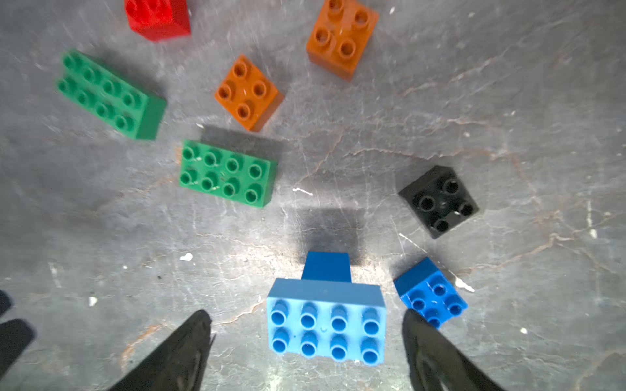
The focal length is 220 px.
How far back from the oblong brick at <324, 325> is the smaller brick at <325, 267> along the optical axis in centimeters?
3.0
Can you tell how far the surface at <453, 64> is from the camera in centimeters?
13.9
What's the length of the vector from the smaller brick at <325, 267> to the oblong brick at <324, 325> in centimeters?
3.7
For this image, is the camera closer to the surface at <520, 363> or not, when compared with the surface at <541, 37>?
Nope
